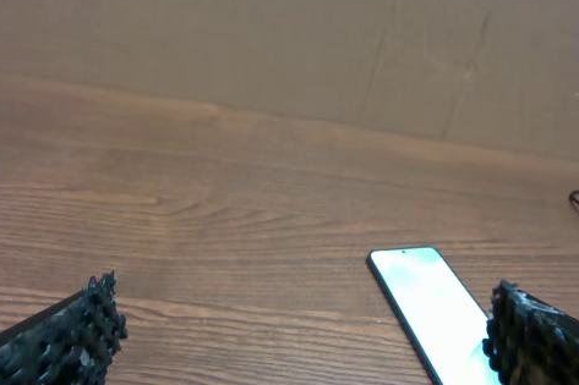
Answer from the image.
The gripper is lined up with the phone once it moves 10 cm to the right and 17 cm down.
Along where the gripper points, the separation between its tips and the phone is 17 cm.
